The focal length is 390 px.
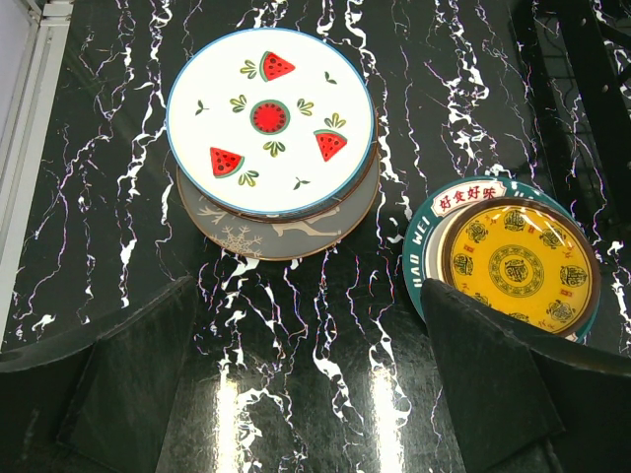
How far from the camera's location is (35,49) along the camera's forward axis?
1.677 feet

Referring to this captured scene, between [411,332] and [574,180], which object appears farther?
[574,180]

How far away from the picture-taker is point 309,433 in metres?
0.353

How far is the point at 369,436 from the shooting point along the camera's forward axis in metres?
0.354

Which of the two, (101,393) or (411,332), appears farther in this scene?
(411,332)

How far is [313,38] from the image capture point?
40.7 cm

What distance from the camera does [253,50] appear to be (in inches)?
16.03

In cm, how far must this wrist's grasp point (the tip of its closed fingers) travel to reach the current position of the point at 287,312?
24.6

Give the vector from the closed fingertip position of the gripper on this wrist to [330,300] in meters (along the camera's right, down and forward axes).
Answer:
(0.016, 0.042, 0.244)

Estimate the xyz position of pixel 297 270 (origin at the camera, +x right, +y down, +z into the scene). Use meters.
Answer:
(-0.020, 0.032, 0.402)

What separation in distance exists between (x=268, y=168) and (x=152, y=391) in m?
0.299

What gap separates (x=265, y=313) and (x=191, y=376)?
0.091 m

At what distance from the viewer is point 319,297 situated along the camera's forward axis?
0.394m

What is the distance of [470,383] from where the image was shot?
105mm

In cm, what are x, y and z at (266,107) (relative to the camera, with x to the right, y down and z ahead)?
(-5.2, -13.7, 39.8)

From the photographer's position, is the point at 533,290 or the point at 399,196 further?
the point at 399,196

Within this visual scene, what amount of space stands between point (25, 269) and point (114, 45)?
0.300 m

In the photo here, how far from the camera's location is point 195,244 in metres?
0.407

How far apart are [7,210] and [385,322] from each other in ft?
1.401

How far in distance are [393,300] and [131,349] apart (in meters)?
0.326

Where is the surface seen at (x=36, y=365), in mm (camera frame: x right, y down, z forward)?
(-50, 22, 67)

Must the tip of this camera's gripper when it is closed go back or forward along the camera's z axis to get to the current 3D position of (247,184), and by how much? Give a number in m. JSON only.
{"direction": "forward", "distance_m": 0.227}

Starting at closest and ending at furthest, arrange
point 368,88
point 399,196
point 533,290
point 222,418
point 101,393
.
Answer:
point 101,393, point 222,418, point 533,290, point 399,196, point 368,88

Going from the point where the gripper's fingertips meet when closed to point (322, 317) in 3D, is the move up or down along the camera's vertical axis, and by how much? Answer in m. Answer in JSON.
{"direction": "down", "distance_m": 0.059}

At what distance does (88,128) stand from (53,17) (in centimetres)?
21.5

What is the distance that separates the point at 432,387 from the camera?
369mm

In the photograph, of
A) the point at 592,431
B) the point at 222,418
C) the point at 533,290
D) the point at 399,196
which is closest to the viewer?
the point at 592,431
